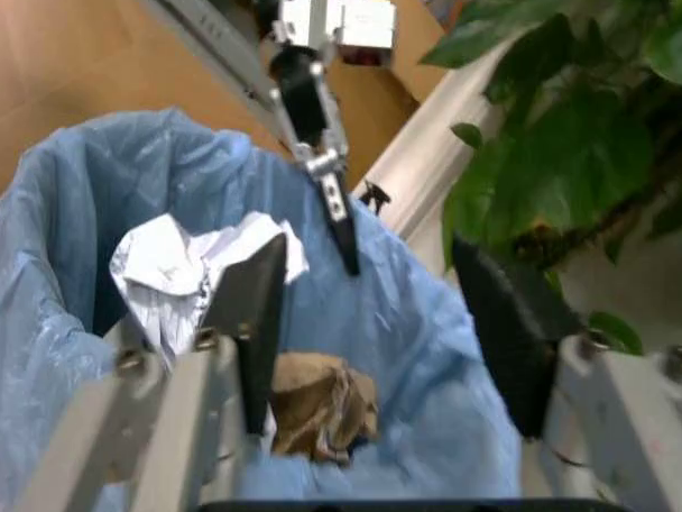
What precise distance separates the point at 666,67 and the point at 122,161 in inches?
18.07

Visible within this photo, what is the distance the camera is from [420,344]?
249 millimetres

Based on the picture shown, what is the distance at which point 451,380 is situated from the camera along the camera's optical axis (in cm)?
21.6

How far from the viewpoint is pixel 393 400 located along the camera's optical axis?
256 mm

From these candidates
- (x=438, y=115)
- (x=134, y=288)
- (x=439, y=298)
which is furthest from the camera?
(x=438, y=115)

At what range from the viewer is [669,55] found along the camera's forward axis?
0.340 metres

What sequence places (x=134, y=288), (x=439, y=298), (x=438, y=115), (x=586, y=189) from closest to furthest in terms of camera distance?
(x=134, y=288), (x=439, y=298), (x=586, y=189), (x=438, y=115)

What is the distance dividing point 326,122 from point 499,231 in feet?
1.086

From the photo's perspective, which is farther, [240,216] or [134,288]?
[240,216]

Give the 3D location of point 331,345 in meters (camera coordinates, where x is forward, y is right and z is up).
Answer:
(0.299, -0.008, -0.055)

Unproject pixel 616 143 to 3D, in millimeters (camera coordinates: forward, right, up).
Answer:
(480, 365, 112)

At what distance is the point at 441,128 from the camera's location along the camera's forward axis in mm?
1008

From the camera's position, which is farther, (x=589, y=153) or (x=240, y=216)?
(x=589, y=153)

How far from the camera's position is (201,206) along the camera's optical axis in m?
0.257

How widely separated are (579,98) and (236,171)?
0.527 m

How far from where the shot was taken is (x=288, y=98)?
25.5 centimetres

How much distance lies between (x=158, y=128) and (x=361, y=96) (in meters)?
1.038

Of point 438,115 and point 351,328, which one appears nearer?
point 351,328

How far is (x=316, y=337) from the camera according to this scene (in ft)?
0.990

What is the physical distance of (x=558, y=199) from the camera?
470mm

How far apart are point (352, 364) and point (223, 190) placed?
0.468ft

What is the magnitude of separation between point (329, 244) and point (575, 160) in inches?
15.34

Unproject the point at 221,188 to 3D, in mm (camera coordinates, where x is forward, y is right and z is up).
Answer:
(261, -87, 37)
